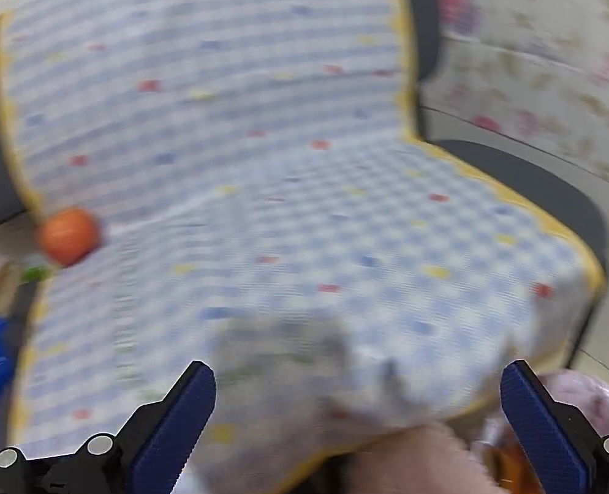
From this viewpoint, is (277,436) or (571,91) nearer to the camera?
(277,436)

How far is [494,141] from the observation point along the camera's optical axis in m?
0.706

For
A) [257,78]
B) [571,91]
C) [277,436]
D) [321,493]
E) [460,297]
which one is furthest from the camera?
[571,91]

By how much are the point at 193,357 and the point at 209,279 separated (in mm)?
86

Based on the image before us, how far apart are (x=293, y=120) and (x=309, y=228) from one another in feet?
0.672

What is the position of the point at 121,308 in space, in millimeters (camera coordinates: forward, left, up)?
(327, 175, -55)

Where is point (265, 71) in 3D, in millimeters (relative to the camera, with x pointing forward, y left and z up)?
(458, 56, 230)

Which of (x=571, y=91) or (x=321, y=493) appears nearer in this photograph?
(x=321, y=493)

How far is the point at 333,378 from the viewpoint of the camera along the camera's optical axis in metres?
0.242

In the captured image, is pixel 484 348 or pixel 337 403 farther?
pixel 484 348

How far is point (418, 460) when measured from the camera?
254 mm

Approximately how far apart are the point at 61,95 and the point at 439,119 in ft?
2.519

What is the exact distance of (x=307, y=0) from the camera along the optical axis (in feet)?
1.439

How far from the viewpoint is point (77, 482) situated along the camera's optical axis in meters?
0.055

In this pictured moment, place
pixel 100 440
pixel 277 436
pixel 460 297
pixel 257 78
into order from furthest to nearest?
pixel 257 78 → pixel 460 297 → pixel 277 436 → pixel 100 440

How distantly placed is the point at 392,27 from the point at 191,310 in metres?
0.471

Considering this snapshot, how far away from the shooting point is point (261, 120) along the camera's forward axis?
492 millimetres

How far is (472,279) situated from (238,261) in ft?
0.694

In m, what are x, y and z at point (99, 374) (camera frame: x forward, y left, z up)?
(0.267, 0.173, -0.101)

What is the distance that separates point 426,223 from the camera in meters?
0.374

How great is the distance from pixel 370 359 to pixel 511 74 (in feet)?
2.111

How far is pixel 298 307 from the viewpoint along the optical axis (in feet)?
0.946

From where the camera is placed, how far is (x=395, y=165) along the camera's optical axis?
500mm
